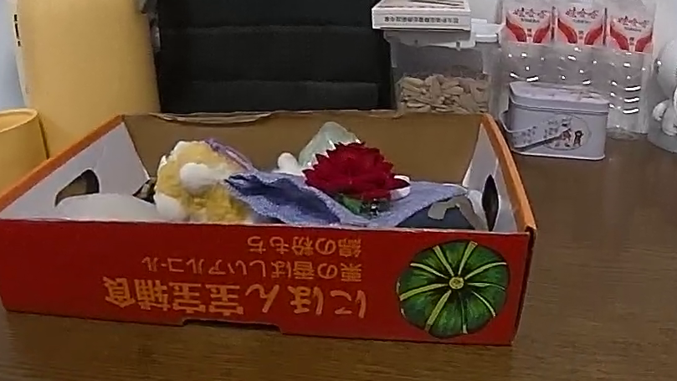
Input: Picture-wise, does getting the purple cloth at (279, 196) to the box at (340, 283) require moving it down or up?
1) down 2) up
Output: 1) down
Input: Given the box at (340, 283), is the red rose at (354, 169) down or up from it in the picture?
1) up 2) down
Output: 1) up
